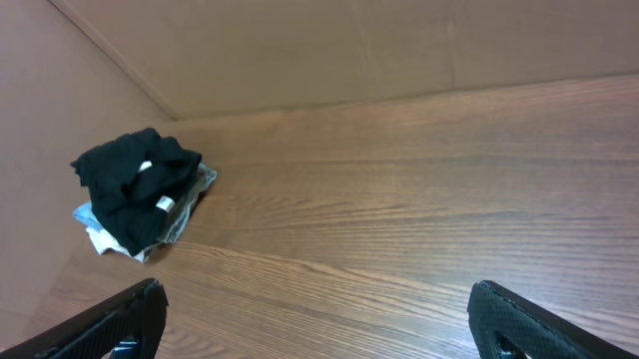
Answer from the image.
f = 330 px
> Quick one: depth of the spot at (507, 73) (inches)?
22.2 inches
> camera to the spot at (42, 162) distance pls
(Unit: inches)
31.5 inches
> Estimate the distance from the camera to the spot at (560, 217). (Unit: inches)
17.0 inches
> Say the depth of the spot at (220, 174). (Unit: inches)
31.0 inches
> Between the spot at (453, 198) and the spot at (100, 17), how far is it (inches)?
34.1 inches
